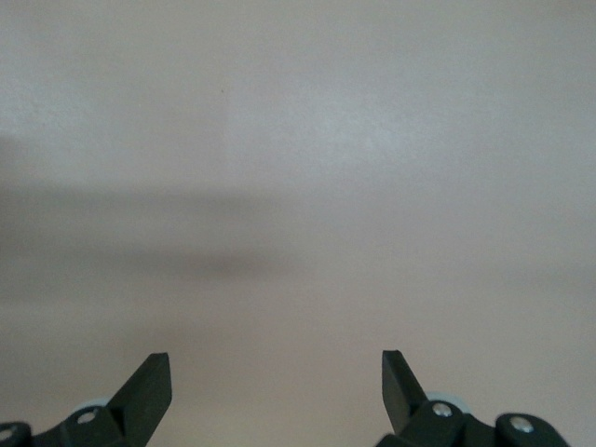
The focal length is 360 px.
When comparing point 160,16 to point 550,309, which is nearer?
point 160,16

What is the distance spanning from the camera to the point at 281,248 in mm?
532

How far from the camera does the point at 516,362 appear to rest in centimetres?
57.8

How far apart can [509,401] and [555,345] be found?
0.118 metres

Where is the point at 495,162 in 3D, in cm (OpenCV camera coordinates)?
(28.2, -9.0, 51.6)

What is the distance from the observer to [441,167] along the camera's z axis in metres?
0.518

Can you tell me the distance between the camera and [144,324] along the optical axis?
0.542 meters

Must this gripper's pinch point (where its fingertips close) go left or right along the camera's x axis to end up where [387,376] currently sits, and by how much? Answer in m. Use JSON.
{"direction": "right", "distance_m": 0.045}

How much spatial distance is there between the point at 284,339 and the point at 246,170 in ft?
0.861

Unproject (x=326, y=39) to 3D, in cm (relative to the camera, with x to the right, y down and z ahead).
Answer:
(3.5, -25.1, 48.4)

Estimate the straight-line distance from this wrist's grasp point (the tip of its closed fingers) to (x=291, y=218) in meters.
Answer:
0.367

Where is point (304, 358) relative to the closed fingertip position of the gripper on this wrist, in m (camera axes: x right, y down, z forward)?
(0.017, 0.148, 0.399)

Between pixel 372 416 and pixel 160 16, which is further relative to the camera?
pixel 372 416

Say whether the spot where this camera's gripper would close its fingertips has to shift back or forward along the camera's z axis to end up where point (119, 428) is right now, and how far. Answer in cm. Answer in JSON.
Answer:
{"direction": "back", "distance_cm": 5.3}

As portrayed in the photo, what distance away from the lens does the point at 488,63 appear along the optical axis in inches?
19.42

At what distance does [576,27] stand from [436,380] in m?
0.549

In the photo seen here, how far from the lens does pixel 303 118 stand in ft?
1.652

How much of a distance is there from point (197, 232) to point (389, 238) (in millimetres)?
281

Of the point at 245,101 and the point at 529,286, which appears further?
the point at 529,286

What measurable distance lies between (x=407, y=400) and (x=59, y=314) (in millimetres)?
582

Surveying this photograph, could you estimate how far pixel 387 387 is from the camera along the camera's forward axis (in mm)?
140

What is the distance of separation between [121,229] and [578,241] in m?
0.682

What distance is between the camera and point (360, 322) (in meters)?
0.556

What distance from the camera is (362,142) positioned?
51.1cm

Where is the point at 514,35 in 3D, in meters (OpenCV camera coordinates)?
(0.292, -0.258, 0.487)
